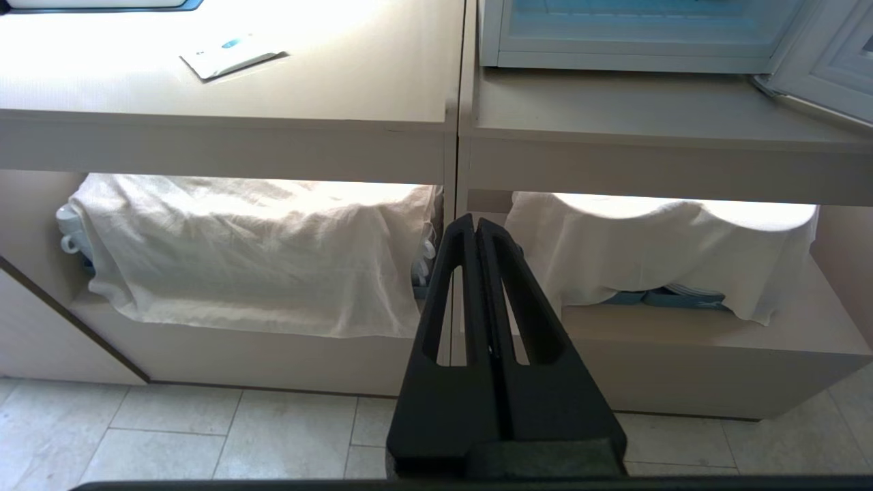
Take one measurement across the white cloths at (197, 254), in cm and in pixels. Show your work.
Actual span ≈ 73.4 cm
Edge pixels: (63, 250), (422, 262)
Apparent span = √((422 - 63)² + (262 - 250)²) = 359 px
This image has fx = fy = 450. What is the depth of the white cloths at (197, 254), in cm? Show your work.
Distance from the camera = focal length · actual span / apparent span = 450 · 73.4 / 359 = 92.0 cm
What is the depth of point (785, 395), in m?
1.04
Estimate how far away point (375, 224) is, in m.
0.84
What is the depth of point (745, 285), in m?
0.82
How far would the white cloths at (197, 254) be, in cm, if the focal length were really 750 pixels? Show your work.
Distance from the camera = focal length · actual span / apparent span = 750 · 73.4 / 359 = 153.3 cm
